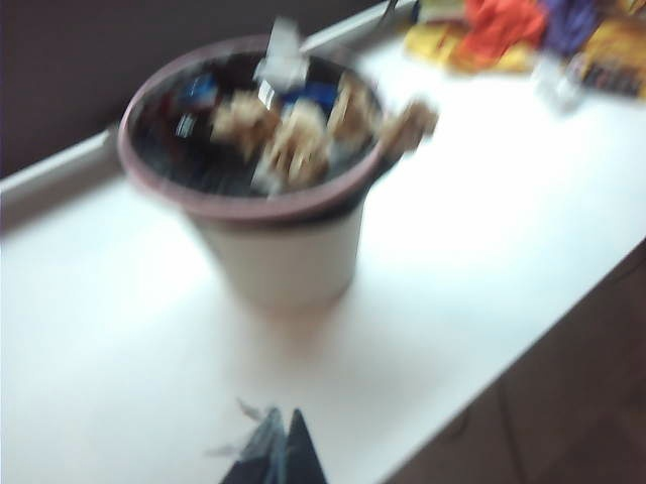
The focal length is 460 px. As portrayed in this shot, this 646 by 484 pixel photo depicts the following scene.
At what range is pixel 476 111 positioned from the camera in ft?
2.702

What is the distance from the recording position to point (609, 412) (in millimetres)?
1251

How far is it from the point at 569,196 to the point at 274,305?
47.8 cm

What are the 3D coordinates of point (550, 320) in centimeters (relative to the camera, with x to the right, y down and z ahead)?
(27.8, 9.8, 58.4)

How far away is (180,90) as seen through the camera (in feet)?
1.519

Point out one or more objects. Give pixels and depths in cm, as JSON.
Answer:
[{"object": "can", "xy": [277, 257], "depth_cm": 45.6}]

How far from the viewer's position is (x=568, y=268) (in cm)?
62.8

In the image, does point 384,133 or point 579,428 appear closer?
point 384,133

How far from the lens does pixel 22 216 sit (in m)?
0.710

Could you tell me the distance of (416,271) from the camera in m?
0.632

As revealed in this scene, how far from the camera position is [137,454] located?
508 mm

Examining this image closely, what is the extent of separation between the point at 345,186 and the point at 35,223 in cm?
56.0

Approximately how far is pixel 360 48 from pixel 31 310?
0.751 meters

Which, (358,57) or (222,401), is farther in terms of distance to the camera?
(358,57)

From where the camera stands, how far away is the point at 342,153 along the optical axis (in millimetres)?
431

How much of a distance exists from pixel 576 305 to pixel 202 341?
1.593 ft

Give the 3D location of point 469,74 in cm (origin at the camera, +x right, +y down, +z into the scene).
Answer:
(26.6, -32.6, 88.5)

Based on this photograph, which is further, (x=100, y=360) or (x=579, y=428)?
(x=579, y=428)
